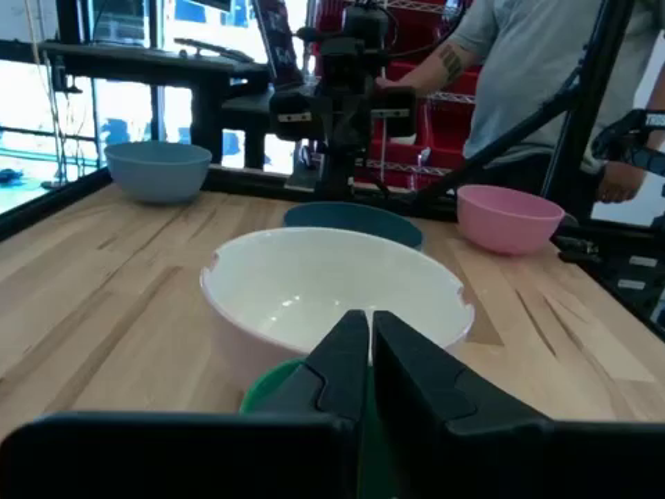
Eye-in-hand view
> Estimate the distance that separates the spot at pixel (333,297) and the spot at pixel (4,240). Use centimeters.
roughly 38.2 cm
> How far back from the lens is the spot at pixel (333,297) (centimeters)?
roughly 38.4 cm
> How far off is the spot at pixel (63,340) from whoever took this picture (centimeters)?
roughly 35.0 cm
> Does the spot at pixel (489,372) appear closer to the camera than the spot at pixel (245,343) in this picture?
no
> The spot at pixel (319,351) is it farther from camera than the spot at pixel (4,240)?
no
